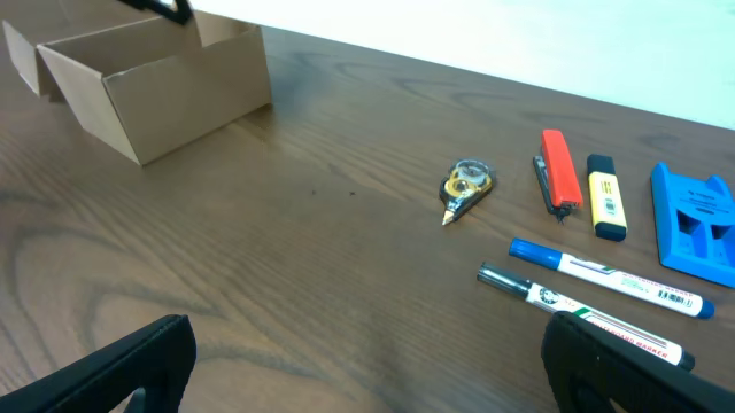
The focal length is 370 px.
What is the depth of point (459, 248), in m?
0.317
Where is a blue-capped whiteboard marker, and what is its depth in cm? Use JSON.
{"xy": [682, 302], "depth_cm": 26.3}
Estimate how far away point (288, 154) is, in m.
0.418
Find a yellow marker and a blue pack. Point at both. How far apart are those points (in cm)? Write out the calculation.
Yellow marker: pixel (609, 216), depth ≈ 32.6 cm
Blue pack: pixel (693, 201), depth ≈ 32.3 cm
Gap across the image ≈ 7.3 cm
Depth gap = 32.6 − 32.3 = 0.3 cm
Total distance = √(gap across the image² + depth gap²) = √(7.3² + 0.3²) = 7.3 cm
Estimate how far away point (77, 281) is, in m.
0.285
